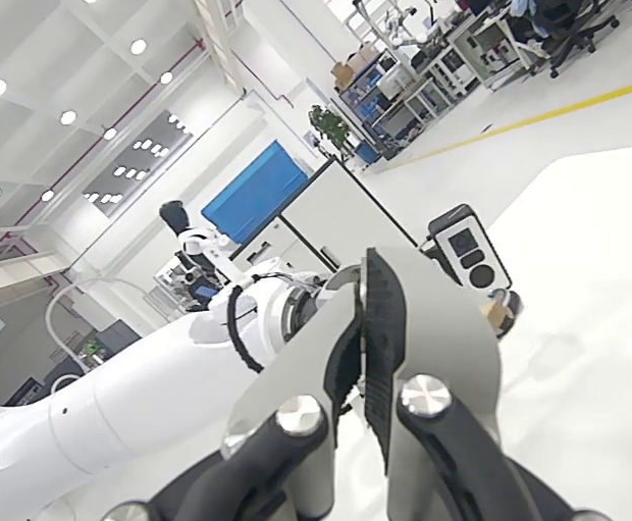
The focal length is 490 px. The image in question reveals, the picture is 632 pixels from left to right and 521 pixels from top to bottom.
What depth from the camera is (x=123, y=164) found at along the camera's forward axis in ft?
21.929

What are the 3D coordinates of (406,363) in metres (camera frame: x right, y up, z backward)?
(0.020, -0.022, -0.104)

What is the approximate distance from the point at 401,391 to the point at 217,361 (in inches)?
13.46

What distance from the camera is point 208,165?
6.743 metres

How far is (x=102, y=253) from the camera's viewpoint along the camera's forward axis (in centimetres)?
677.0

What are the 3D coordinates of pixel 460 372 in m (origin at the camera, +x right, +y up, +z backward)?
(0.032, -0.024, -0.104)

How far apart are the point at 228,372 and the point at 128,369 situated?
3.75 inches

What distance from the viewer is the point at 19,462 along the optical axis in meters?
0.413

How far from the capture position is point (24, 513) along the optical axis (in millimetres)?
426

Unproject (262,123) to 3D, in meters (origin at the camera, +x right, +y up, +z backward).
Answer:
(-0.708, 1.917, -6.865)

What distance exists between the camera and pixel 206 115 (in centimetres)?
679.0

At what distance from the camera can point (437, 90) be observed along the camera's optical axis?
613.3cm

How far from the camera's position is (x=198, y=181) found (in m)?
6.728

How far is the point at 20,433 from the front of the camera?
1.389ft
